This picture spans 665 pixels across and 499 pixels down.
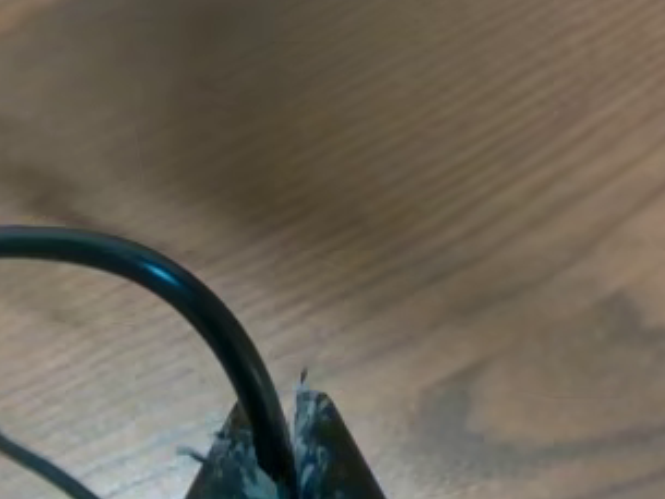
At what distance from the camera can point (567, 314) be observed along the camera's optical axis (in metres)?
0.262

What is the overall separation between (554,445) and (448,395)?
0.041 meters

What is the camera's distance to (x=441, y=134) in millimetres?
264

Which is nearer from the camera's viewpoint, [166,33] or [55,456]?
[55,456]

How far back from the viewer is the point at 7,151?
0.802 ft

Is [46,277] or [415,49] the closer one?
[46,277]

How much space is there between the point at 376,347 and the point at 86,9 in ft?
0.536

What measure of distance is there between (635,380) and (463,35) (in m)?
0.139

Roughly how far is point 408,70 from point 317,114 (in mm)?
38

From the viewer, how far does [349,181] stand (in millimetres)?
258

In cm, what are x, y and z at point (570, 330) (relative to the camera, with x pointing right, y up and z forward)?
(8.4, -2.8, 26.1)

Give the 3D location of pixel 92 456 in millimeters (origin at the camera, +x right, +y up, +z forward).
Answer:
(-82, -71, 237)

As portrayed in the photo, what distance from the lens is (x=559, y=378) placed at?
25.9cm

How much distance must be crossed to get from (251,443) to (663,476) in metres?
0.222

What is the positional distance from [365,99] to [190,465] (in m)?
0.144

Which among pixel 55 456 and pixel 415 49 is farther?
pixel 415 49

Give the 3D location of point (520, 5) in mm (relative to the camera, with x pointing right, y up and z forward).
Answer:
(71, 93, 273)

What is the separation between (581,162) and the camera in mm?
269

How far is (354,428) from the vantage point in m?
0.248

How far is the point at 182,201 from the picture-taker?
25.0 cm

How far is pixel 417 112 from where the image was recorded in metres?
0.264
